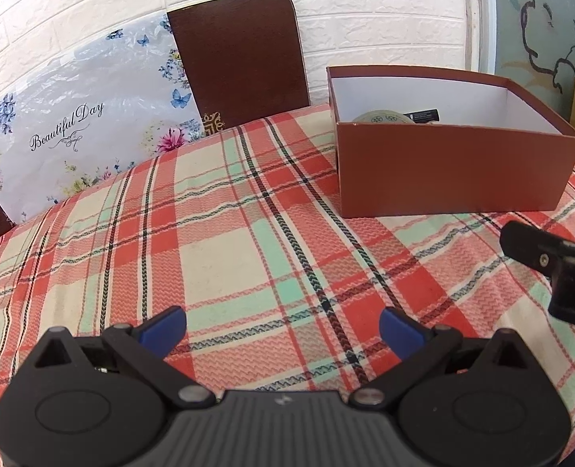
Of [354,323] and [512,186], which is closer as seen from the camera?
[354,323]

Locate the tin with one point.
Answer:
[383, 117]

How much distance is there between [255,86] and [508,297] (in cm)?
46.9

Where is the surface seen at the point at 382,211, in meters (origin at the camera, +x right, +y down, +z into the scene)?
(0.090, -0.021, 0.272)

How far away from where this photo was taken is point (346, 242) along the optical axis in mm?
259

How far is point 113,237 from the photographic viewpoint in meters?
0.32

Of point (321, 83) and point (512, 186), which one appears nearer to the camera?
point (512, 186)

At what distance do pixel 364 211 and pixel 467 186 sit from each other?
104mm

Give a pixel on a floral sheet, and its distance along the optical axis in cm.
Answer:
(70, 127), 38.0 cm

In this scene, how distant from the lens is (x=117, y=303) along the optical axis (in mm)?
243

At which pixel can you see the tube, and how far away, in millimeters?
(422, 116), 301 millimeters

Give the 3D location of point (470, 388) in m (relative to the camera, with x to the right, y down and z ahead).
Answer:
(0.045, 0.037, 0.054)

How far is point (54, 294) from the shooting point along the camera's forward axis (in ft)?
0.86

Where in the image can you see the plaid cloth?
[218, 254]

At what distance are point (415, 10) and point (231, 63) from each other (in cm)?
41.6

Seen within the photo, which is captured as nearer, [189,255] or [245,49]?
[189,255]

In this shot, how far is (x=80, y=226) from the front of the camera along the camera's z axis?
0.35 meters

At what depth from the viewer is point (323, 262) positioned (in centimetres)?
24.6

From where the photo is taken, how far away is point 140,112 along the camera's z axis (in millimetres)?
419

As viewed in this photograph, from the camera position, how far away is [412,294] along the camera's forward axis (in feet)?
0.69

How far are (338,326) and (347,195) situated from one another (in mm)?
119

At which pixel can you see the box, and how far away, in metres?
(448,171), 0.228 metres
